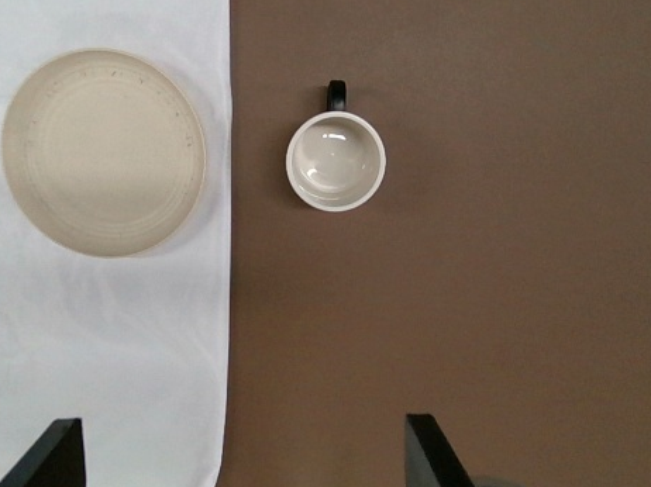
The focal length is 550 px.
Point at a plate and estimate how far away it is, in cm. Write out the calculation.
Location: (103, 144)
Edge pixels: (104, 49), (104, 255)
Apparent span = 255 - 49 = 206 px
Real span ≈ 22.6 cm
Depth = focal length * real span / apparent span = 550 * 22.6 / 206 = 60.3 cm
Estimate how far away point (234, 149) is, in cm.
60.7
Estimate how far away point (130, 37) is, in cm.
58.6
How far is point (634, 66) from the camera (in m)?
0.567
